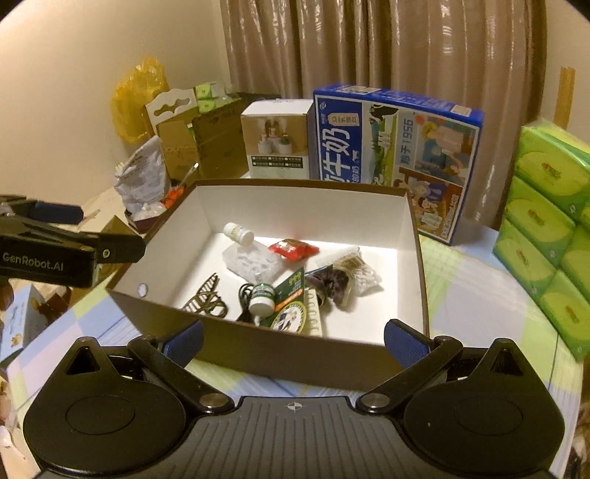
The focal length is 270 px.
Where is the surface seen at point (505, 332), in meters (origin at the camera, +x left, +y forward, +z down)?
(-0.296, 0.294, 0.110)

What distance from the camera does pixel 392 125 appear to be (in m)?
0.365

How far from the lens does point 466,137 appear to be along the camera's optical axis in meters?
0.300

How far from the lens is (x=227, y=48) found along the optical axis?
142.0 cm

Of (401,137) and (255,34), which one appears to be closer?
(401,137)

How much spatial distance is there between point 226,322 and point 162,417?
0.179 meters

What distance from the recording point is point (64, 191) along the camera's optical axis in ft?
3.767

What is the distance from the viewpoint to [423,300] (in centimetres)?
22.9

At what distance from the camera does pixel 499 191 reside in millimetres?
1030

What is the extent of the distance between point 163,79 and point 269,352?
159.0 centimetres

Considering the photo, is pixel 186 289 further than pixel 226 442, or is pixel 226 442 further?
pixel 186 289

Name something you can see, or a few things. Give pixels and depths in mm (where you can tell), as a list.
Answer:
- cardboard box (412, 258)
- milk carton (398, 155): 392 mm
- scrunchie (329, 284): 366 mm

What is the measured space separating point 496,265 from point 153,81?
1655 mm

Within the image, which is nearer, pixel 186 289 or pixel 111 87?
pixel 186 289

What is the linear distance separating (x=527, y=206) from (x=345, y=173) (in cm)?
32.2

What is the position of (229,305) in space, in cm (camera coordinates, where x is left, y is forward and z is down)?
(9.5, 38.2, 7.3)

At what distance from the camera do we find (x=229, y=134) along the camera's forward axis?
120.6cm

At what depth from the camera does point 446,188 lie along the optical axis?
1.213 feet
